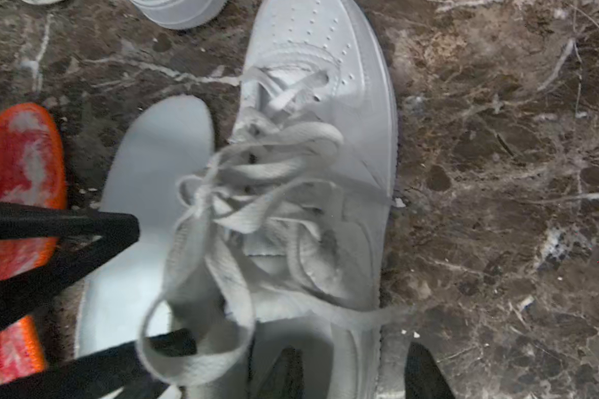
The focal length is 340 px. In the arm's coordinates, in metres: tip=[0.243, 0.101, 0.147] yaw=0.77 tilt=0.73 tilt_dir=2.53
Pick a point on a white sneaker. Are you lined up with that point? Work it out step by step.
White sneaker: at (281, 231)
Spot straight below the gripper: (386, 302)
Error right in the image ~ -0.034 m
Error up in the image ~ 0.036 m
Image right, in the arm's axes = (cos(yaw), sin(yaw)) = (cos(0.77), sin(0.77)) = (0.718, 0.696)
Image up, in the arm's axes = (-sin(yaw), cos(yaw)) = (-0.696, 0.718)
Move = error right * image right + error up * image up = -0.034 * (0.718, 0.696) + 0.036 * (-0.696, 0.718) = (-0.049, 0.002) m
Goal = tip + move = (0.243, 0.101) + (-0.049, 0.002) = (0.194, 0.103) m
Length of the move = sqrt((-0.049)**2 + 0.002**2) = 0.049 m
Lined up (within 0.02 m)? 0.049 >= 0.02, so no
